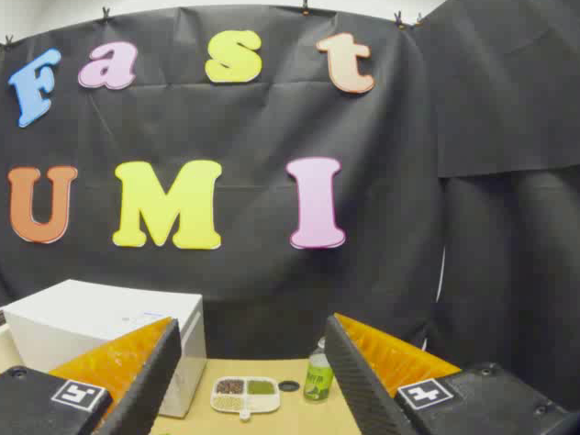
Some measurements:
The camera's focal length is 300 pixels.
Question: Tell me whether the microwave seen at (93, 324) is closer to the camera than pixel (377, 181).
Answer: Yes.

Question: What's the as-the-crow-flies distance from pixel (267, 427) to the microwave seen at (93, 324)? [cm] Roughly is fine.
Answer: Approx. 43 centimetres.

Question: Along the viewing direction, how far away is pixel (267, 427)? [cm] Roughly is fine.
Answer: Approx. 46 centimetres.

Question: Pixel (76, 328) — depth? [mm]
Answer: Approx. 410 millimetres.

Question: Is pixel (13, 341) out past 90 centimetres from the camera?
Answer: No.

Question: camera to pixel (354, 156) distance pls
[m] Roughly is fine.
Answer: Approx. 0.90 metres.

